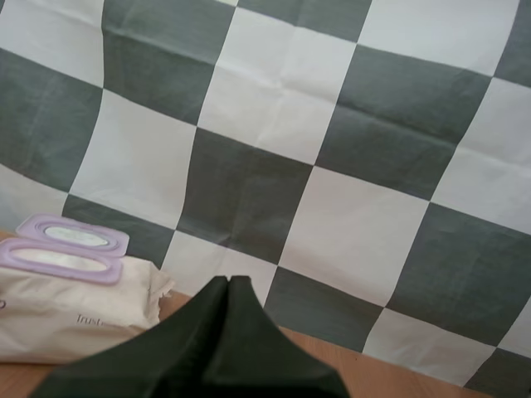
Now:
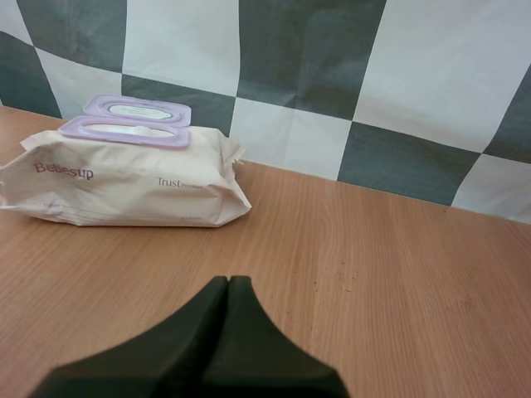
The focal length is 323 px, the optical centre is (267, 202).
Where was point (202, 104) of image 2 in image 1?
[142, 232]
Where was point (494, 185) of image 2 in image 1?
[397, 336]
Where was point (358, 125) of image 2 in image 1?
[282, 270]
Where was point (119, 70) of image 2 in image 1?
[67, 190]
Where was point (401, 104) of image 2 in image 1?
[318, 258]
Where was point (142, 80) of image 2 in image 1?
[87, 202]
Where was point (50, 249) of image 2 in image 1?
out of view
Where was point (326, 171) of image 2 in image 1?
hidden
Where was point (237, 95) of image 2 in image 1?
[177, 229]
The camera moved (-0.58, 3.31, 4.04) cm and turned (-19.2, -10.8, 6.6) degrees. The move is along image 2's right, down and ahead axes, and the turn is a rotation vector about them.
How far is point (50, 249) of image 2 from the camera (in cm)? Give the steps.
Match in image 1: out of view, so can't triangulate
Depth ≈ 27.5 cm
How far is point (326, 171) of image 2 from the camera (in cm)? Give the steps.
Match in image 1: hidden, so can't triangulate
Depth ≈ 44.2 cm
